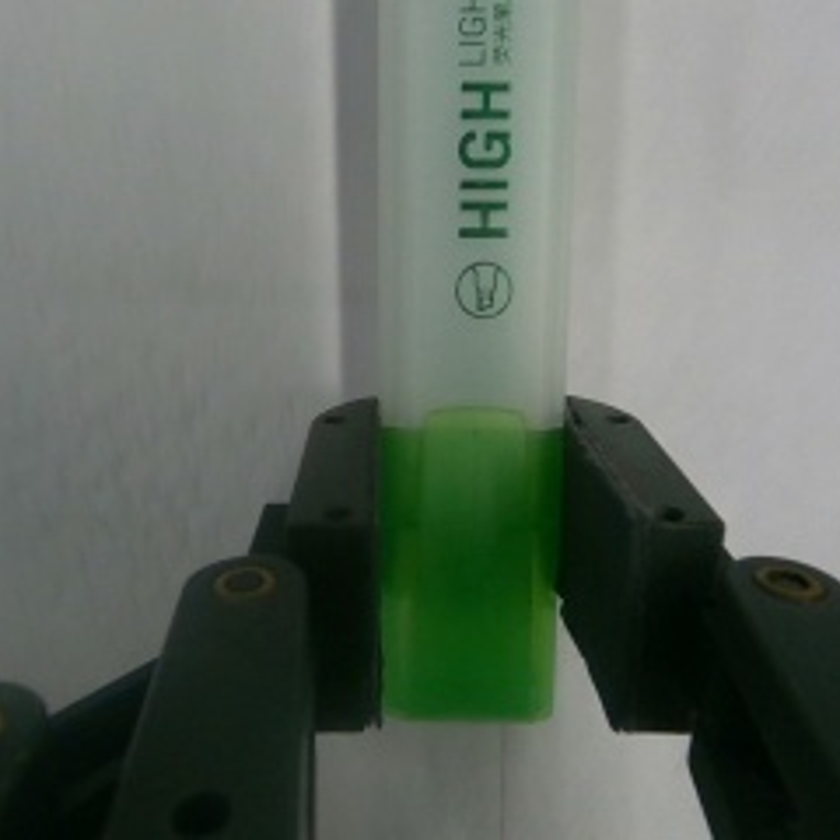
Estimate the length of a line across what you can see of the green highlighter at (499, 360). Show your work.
True size ≈ 2.0 cm
Endpoints: (383, 360), (565, 360)
Size in pixels = 565 - 383 = 182 px
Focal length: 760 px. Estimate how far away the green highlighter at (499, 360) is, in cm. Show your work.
Distance = focal length × true size / size in pixels = 760 × 2.0 / 182 = 8.4 cm
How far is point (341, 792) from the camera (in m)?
0.116
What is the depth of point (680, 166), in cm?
11.7
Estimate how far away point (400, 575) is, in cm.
8.4
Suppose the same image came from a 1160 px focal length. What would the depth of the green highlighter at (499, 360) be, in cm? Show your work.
Distance = focal length × true size / size in pixels = 1160 × 2.0 / 182 = 12.7 cm
